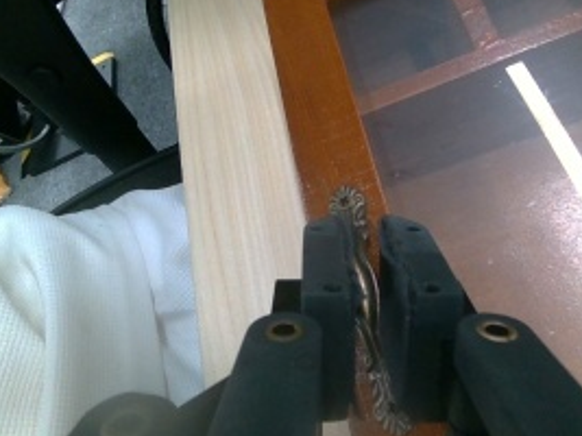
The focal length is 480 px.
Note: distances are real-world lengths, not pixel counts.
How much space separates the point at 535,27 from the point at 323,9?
0.093 metres

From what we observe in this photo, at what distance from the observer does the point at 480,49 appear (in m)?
0.197

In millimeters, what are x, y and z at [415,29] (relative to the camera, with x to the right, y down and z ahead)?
(57, -86, 214)

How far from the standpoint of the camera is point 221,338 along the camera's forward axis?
19.5 cm

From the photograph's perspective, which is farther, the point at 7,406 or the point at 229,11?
the point at 229,11

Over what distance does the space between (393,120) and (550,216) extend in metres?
0.074

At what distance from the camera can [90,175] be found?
1346 millimetres

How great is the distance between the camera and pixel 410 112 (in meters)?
0.199

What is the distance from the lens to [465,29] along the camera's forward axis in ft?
0.668

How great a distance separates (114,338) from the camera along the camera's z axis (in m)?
0.265

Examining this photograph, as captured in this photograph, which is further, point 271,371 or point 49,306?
point 49,306

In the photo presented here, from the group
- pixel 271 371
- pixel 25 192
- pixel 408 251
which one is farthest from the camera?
pixel 25 192

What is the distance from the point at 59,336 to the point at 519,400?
0.798 ft

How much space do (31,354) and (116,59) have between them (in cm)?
142.9

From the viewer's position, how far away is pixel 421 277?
83 millimetres

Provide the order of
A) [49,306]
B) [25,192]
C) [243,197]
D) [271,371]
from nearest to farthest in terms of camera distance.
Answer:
[271,371]
[243,197]
[49,306]
[25,192]

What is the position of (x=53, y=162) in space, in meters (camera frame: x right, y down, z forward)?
(-0.680, -0.159, 1.404)

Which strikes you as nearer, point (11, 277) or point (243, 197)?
point (243, 197)

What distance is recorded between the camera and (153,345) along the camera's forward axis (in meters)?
0.278

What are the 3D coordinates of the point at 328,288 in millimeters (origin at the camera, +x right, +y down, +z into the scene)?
(7, 13, 84)

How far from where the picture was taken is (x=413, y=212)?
0.180 m

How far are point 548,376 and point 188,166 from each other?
20.6 cm
